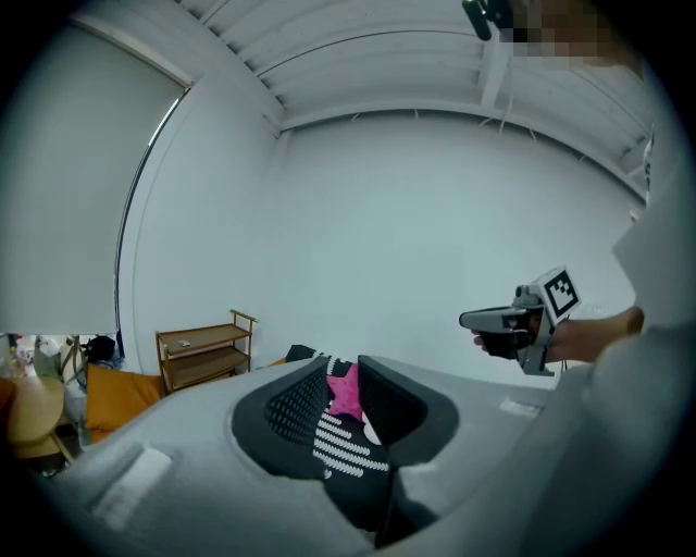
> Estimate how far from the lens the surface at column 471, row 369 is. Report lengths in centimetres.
The depth is 88.0 centimetres.
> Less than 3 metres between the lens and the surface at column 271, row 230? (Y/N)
Y.
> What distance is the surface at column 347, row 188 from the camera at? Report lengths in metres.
Somewhere near 1.253 metres.
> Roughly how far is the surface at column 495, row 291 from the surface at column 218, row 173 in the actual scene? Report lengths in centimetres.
226.2 centimetres or so.
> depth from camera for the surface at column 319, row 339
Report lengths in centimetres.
Depth: 123.5 centimetres.
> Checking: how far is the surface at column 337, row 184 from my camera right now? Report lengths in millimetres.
Approximately 1286 millimetres.
